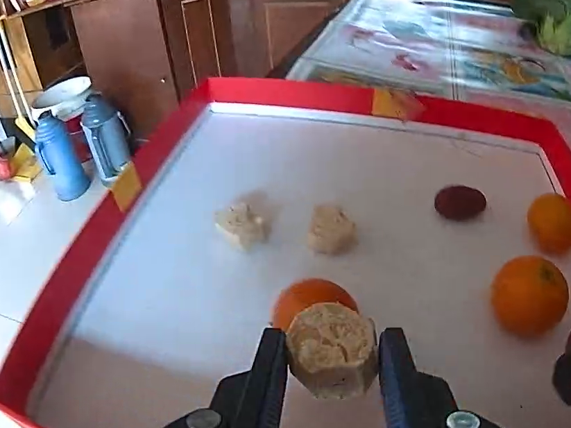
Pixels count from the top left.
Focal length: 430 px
Question: Is the beige cake supposed to come closer to the camera or go farther from the camera to get to the red tray at (564, 157)?
Answer: farther

Question: For the beige cake to end up at the red tray at (564, 157), does it shift right or left?
Answer: right

Question: Is the beige cake narrow enough for the jaws at an opening of 0.04 m?
Answer: Yes

